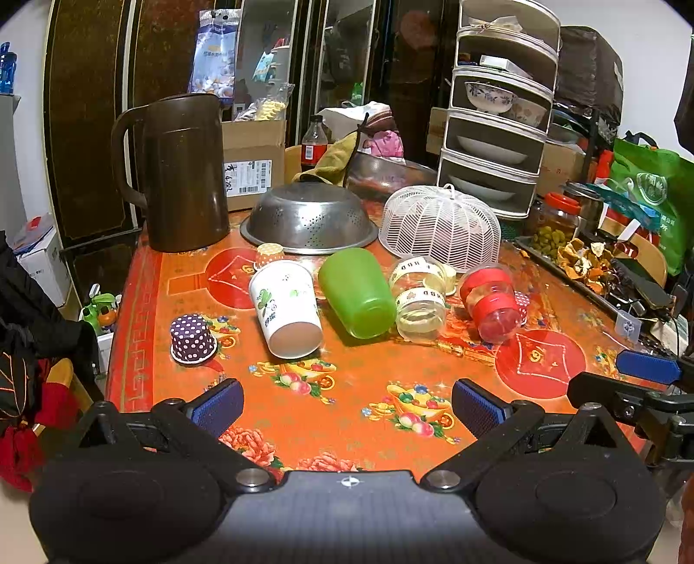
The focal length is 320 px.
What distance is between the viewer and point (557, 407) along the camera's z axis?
0.905 ft

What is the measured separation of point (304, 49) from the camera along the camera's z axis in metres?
0.869

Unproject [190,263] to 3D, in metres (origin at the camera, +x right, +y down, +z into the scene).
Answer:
(-0.237, -0.067, 0.446)

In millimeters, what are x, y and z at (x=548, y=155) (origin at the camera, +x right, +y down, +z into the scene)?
(648, -486, 804)

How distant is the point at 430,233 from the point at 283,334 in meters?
0.292

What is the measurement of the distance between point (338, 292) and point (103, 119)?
1020 mm

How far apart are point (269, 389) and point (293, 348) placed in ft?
0.145

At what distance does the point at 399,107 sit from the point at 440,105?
195 millimetres

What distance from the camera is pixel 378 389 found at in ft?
0.946

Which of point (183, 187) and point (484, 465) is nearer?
point (484, 465)

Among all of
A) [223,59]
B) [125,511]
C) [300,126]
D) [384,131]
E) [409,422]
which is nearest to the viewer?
[125,511]

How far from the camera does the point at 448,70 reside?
1.081 m

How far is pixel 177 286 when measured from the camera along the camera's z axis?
1.284 feet

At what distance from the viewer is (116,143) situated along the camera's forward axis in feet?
1.113

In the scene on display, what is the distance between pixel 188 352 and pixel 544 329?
0.437 meters

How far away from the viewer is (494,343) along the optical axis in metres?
0.351

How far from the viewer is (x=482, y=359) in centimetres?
33.1

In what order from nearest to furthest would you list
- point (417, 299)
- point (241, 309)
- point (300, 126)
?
point (417, 299), point (241, 309), point (300, 126)

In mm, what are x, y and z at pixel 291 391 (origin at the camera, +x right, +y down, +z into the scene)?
(-49, 74, 276)

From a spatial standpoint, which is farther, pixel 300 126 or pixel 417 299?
pixel 300 126

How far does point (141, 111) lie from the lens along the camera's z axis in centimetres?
34.6

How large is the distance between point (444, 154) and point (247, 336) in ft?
1.862

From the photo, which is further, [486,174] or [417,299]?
[486,174]
